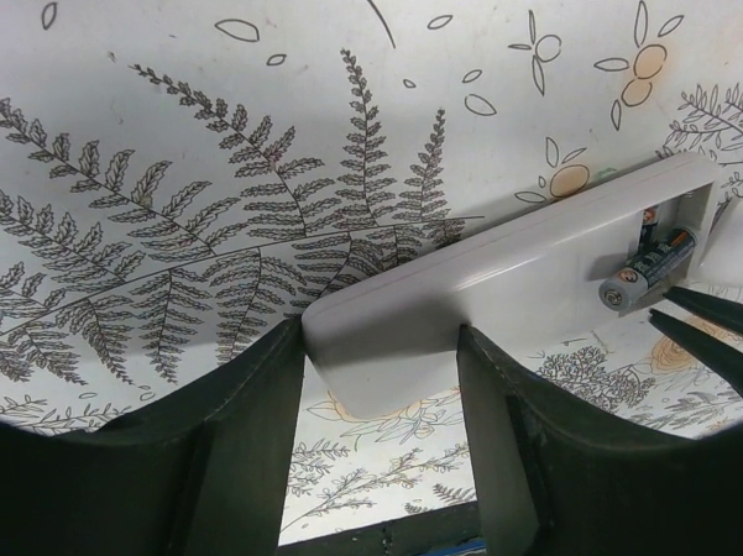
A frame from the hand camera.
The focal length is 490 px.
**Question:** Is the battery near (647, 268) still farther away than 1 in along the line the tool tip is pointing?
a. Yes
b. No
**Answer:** b.

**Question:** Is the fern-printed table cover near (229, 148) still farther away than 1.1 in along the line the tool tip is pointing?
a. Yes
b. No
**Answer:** b.

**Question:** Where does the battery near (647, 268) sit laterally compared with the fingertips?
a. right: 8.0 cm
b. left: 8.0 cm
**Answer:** a.

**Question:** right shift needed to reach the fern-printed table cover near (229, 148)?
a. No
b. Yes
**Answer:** a.

